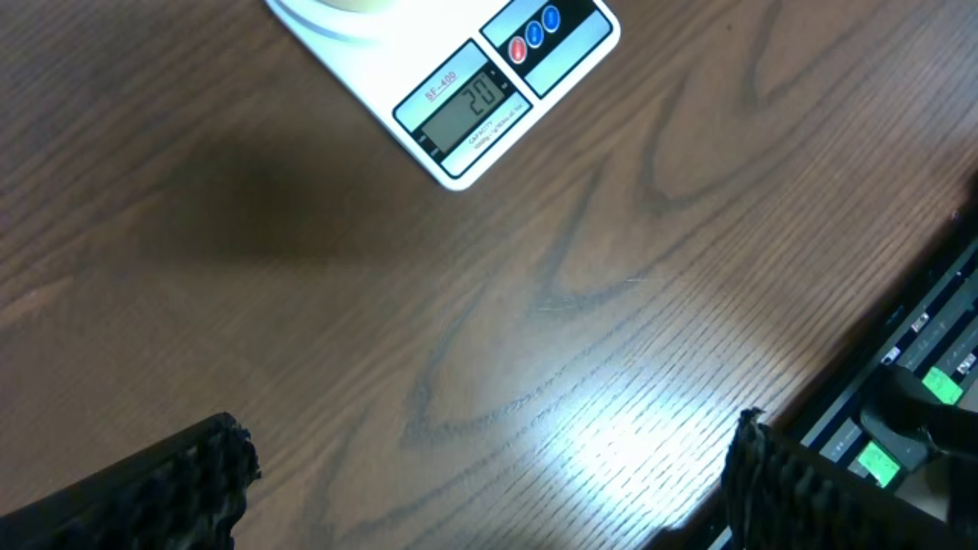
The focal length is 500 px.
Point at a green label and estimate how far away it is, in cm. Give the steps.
Location: (874, 459)
Endpoints: (864, 449), (892, 477)
Span in pixels = √((892 − 864)² + (477 − 449)²) = 40 px
Physical span ≈ 2.6 cm
Depth = focal length × physical span / span in pixels = 500 × 2.6 / 40 = 32.5 cm
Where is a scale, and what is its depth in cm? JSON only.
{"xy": [460, 67], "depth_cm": 29.6}
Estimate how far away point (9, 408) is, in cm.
28.9
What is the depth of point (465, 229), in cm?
31.2
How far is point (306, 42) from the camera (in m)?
0.291
